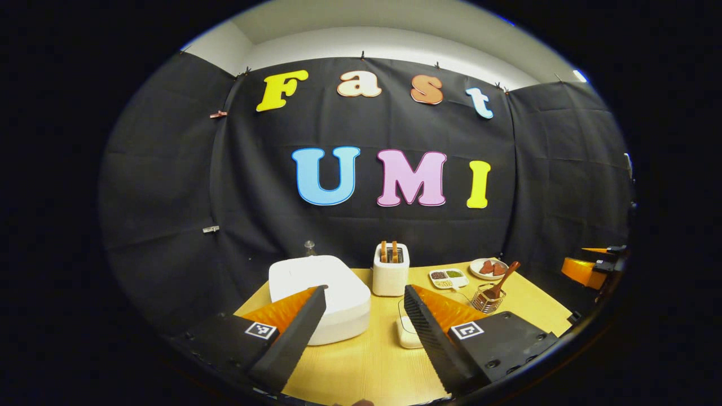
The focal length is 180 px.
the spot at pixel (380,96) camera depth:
0.762 m
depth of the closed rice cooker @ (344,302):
0.327 m
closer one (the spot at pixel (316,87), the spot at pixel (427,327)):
the spot at pixel (427,327)
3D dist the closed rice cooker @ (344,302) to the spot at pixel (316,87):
1.072 m
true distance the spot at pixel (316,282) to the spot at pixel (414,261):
0.623 m
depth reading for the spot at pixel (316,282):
0.413 m
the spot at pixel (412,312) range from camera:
0.111 m
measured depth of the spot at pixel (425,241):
0.872 m
